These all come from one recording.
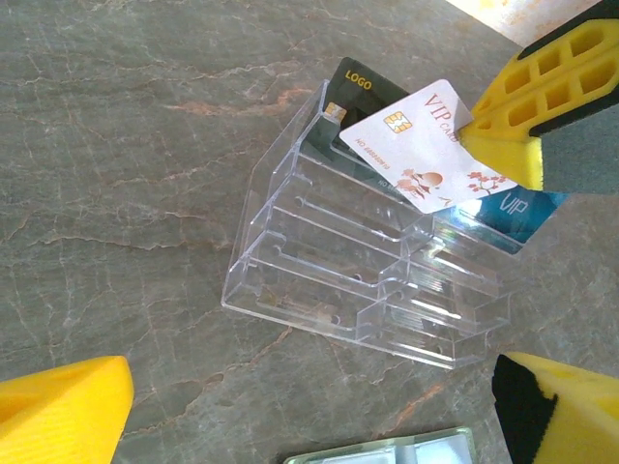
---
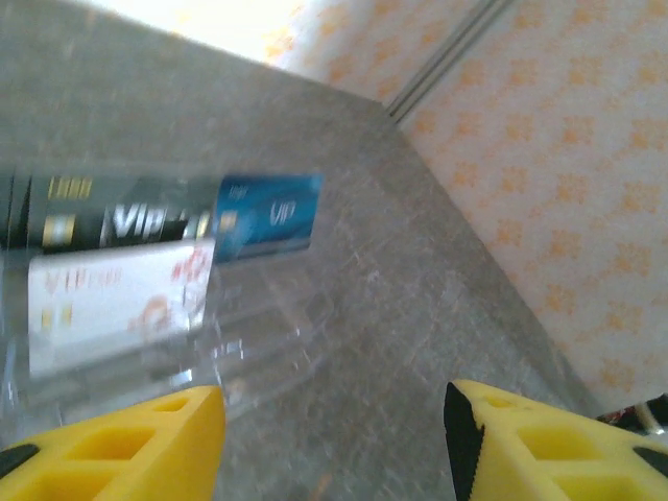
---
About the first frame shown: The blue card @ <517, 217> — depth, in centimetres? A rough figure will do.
26 cm
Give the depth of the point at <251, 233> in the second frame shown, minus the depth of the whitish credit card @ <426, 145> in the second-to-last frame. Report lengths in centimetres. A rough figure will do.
7 cm
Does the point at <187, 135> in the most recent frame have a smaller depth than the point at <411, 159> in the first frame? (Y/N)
N
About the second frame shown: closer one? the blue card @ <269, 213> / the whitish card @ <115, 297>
The whitish card
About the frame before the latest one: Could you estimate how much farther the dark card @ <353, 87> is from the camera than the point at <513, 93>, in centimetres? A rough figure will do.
4 cm
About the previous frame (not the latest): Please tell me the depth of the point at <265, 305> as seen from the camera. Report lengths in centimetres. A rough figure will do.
24 cm
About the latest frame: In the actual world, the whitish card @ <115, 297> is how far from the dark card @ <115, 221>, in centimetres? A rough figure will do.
4 cm
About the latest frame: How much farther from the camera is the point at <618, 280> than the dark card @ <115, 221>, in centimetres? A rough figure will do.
45 cm
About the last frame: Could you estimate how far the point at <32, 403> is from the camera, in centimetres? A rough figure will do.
21 cm
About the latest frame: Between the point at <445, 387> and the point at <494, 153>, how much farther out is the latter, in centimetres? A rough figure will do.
34 cm
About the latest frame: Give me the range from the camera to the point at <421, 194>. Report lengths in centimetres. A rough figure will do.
69 cm
